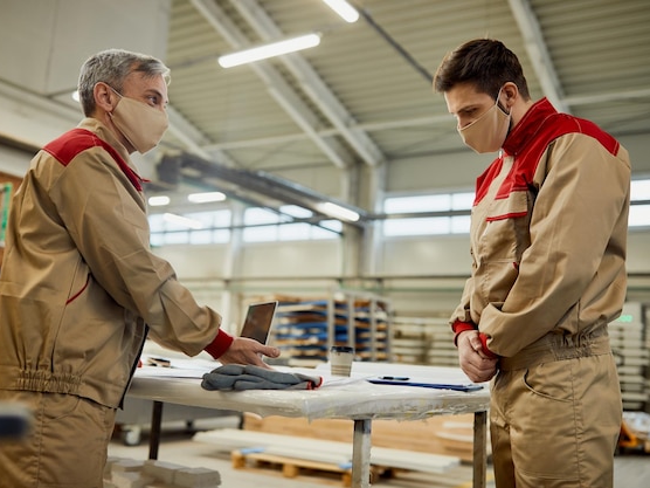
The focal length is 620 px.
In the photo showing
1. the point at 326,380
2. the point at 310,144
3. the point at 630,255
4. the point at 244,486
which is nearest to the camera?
the point at 326,380

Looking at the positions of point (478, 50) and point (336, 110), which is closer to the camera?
point (478, 50)

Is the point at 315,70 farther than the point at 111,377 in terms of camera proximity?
Yes

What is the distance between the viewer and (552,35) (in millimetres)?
11220

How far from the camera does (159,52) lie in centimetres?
994

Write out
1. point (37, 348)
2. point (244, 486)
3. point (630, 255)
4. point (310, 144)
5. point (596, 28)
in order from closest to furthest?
point (37, 348) < point (244, 486) < point (596, 28) < point (630, 255) < point (310, 144)

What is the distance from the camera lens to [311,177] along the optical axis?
681 inches

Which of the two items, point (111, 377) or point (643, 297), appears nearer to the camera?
point (111, 377)

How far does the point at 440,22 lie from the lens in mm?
11543

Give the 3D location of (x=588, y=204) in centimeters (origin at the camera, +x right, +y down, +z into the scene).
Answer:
(68, -10, 160)

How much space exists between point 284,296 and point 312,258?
21.1 ft

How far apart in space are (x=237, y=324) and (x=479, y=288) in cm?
1487

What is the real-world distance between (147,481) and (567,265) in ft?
7.18

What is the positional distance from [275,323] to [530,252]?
9416 millimetres

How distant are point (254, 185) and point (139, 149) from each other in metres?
11.1

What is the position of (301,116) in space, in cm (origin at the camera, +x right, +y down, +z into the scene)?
(-56, -297, 1455)

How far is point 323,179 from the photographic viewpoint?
17095 millimetres

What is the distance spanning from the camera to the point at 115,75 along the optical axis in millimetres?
2148

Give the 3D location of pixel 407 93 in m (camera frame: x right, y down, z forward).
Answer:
(1.80, -3.30, 13.62)

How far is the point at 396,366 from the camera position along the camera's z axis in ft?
11.6

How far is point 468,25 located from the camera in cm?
1137

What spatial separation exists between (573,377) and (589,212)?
425 millimetres

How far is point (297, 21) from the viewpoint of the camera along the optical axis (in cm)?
1250
